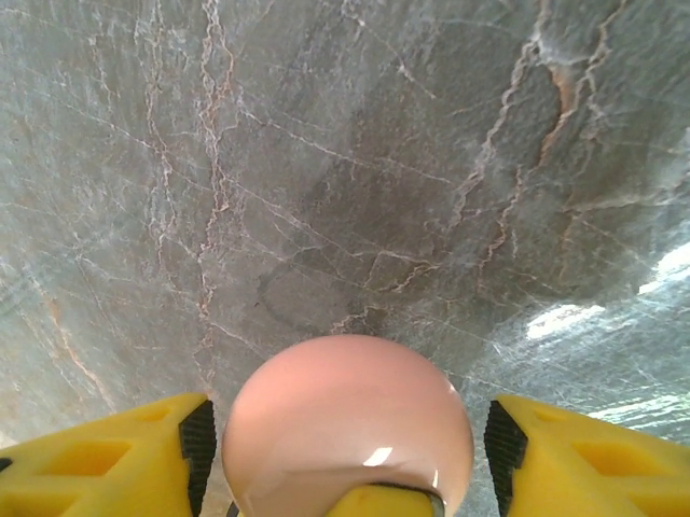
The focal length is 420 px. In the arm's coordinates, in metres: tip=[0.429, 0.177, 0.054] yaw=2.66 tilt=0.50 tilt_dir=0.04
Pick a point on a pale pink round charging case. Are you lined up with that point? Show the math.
Pale pink round charging case: at (347, 425)
Spot straight below the gripper: (402, 312)
Error right in the picture ~ 0.005 m (measured in the arm's xy plane; from this camera angle, the point appears left of the landing spot)
Error up in the picture ~ 0.020 m (measured in the arm's xy plane; from this camera angle, the point appears below the landing spot)
Picture right, in the arm's axes = (cos(yaw), sin(yaw)) = (cos(2.66), sin(2.66)) = (-0.886, 0.463)
Picture up, in the arm's axes = (-sin(yaw), cos(yaw)) = (-0.463, -0.886)
Move = error right * picture right + error up * picture up = 0.005 * (-0.886, 0.463) + 0.020 * (-0.463, -0.886) = (-0.014, -0.015) m
Target = tip + move = (0.429, 0.177) + (-0.014, -0.015) = (0.415, 0.162) m
Length of the move = sqrt((-0.014)**2 + (-0.015)**2) = 0.021 m
Lined up (within 0.02 m)? 0.021 >= 0.02, so no
